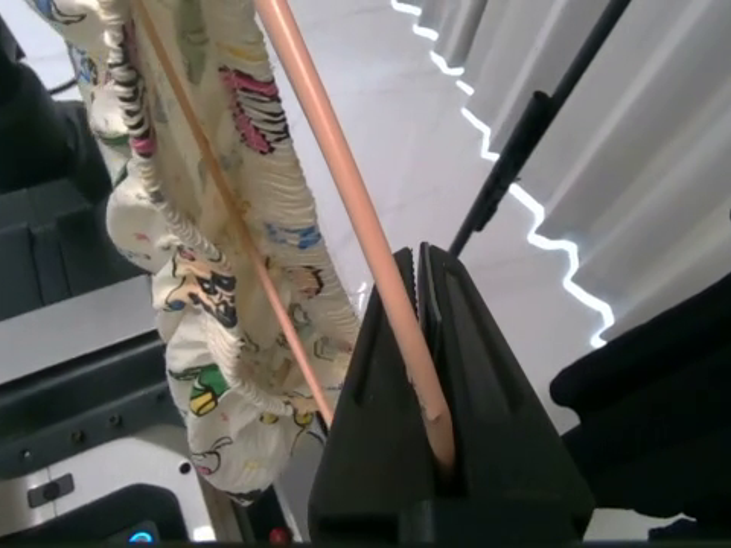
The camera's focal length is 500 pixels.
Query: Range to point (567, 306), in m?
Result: About 1.420m.
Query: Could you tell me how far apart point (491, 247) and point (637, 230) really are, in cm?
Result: About 40.6cm.
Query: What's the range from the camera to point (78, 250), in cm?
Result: About 40.1cm.
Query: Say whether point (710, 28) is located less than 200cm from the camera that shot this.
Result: Yes.
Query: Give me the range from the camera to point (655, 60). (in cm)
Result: About 113.9cm.
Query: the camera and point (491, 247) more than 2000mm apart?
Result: No.
